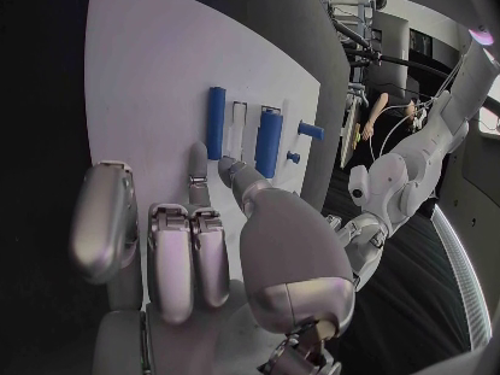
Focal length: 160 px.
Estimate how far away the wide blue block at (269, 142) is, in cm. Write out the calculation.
Real size ≈ 2.5 cm
Opposite edges: (256, 141), (279, 144)
Apparent size = sqrt((279 - 256)^2 + (144 - 141)^2) = 23 px
Distance = focal length * real size / apparent size = 160 * 2.5 / 23 = 17.4 cm
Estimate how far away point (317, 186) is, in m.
0.491
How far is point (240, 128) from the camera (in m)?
0.153
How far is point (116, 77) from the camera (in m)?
0.080
